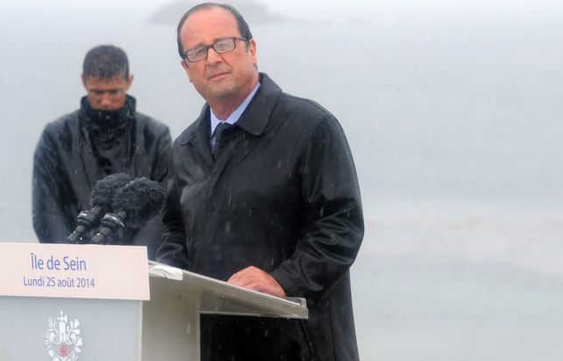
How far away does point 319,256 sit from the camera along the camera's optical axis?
5.65 m

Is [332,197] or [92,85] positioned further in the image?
[92,85]

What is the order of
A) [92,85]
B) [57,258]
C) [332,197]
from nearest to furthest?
1. [57,258]
2. [332,197]
3. [92,85]

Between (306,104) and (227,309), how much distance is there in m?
0.82

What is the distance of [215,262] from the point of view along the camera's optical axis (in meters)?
6.00

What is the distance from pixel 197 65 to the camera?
5.99m

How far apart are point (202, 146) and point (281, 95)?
0.25 m

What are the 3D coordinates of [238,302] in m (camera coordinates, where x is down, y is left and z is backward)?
(0.27, 0.09, -5.14)

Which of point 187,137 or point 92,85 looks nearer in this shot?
point 187,137

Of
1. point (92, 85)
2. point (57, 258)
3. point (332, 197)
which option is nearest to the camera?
point (57, 258)

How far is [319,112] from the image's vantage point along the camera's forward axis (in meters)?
6.02

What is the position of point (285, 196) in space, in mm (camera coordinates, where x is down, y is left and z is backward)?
(41, -11, -5852)

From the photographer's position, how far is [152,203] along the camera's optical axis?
19.0 feet

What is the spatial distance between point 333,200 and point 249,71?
0.50 meters

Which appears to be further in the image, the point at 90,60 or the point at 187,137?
the point at 90,60

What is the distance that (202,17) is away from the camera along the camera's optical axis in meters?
6.04

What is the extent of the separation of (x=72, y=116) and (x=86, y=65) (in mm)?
242

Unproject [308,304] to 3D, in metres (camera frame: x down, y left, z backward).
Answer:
(0.31, -0.07, -5.75)

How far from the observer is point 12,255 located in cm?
461

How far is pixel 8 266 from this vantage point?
4.62m

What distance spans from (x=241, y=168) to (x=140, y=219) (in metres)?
0.35

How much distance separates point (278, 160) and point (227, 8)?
19.4 inches

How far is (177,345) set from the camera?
4.98 m
